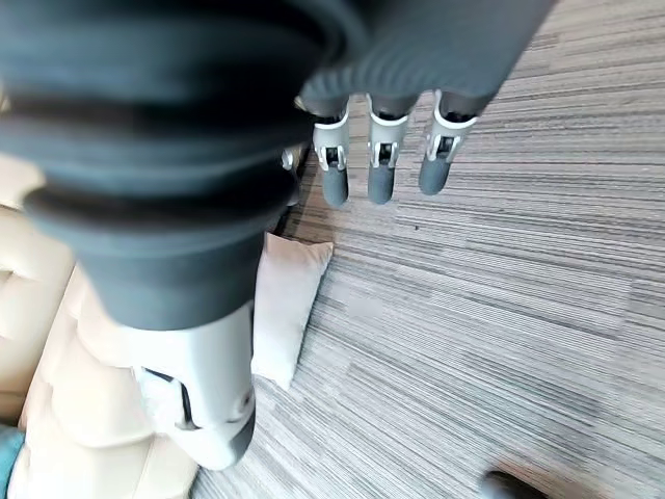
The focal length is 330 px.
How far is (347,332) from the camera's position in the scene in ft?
2.619

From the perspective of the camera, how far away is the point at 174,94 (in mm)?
41

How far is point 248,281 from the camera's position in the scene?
67mm

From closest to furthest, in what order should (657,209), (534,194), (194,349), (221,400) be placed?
(194,349) < (221,400) < (657,209) < (534,194)

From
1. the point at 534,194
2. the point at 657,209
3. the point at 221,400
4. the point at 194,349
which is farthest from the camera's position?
the point at 534,194

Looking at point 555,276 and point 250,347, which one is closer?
point 250,347

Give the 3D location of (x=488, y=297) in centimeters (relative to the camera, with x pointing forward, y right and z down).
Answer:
(61.0, 31.7, 5.9)

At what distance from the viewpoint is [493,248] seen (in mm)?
621

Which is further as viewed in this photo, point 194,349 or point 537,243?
point 537,243

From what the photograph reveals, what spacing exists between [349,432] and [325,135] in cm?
74.3

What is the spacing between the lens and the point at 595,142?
54.9 centimetres

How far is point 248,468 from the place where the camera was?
0.900 meters

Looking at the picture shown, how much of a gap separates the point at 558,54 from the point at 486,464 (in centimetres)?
75.4

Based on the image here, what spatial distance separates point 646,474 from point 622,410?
0.085 meters

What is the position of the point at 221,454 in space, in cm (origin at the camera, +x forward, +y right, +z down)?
(10.7, -3.1, 6.2)

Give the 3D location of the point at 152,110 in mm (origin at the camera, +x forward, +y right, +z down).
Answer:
(41, -21, -19)

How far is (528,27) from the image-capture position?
0.068 meters

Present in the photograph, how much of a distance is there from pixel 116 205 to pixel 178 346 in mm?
30

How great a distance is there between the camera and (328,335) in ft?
2.728

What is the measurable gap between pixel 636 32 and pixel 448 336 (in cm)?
61.2

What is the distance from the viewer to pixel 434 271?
2.254 feet

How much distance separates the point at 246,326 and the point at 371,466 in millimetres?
748
